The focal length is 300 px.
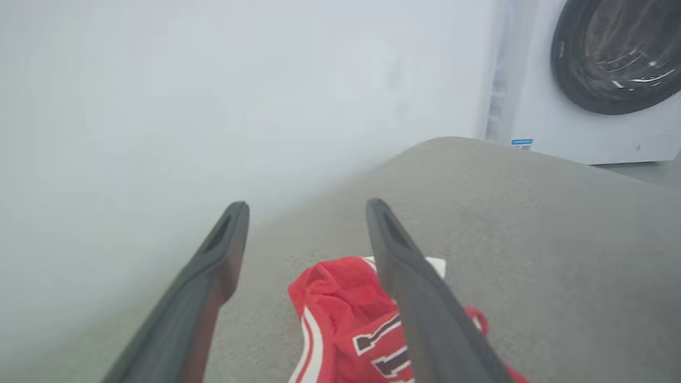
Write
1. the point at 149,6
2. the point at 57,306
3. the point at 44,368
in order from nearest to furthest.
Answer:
the point at 44,368 → the point at 149,6 → the point at 57,306

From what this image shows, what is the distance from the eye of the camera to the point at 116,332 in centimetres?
30.0

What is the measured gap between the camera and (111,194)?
0.43m

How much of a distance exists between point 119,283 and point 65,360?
9.19 inches

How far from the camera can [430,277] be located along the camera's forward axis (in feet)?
0.24

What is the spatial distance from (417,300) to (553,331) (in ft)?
0.92

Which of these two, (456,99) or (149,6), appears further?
(456,99)

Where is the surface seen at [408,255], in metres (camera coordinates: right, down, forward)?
(0.018, 0.017, 0.081)

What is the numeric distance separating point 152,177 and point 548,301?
546mm

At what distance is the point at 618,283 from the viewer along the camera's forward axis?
307 mm

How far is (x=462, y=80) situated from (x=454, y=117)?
0.330 ft

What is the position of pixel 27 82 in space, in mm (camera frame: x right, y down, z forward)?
(-393, -137, 327)

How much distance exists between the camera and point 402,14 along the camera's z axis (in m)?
0.62

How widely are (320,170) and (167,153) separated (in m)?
0.30

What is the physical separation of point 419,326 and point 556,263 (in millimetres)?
349

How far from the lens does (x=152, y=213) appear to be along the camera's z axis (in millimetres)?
475

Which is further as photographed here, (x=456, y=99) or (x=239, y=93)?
(x=456, y=99)

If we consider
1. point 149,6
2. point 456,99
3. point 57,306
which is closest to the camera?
point 149,6

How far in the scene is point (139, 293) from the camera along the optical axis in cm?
50.9

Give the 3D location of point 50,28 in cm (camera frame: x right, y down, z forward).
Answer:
(-35.8, -20.2, 32.3)

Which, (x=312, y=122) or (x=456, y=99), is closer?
(x=312, y=122)

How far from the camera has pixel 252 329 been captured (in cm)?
28.6

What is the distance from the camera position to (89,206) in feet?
1.37
